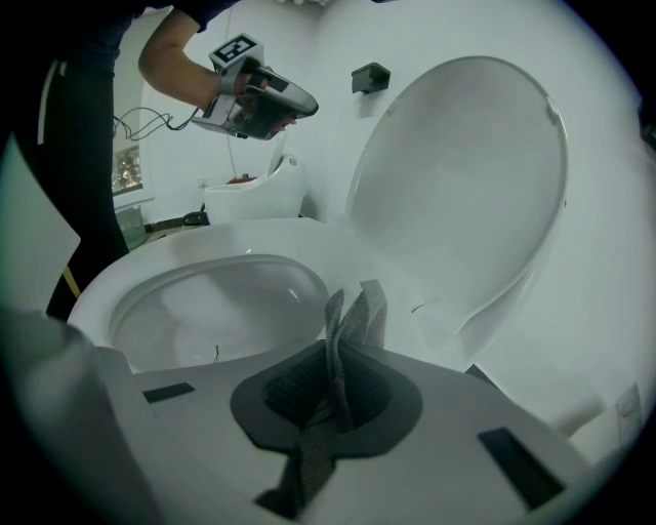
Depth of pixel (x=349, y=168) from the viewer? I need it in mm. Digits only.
848
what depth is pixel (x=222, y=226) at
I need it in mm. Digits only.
263
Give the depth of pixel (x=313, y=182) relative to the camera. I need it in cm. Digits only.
122.1
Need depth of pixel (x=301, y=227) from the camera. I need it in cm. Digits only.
30.2
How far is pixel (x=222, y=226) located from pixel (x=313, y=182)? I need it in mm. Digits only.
1136
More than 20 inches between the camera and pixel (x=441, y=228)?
no
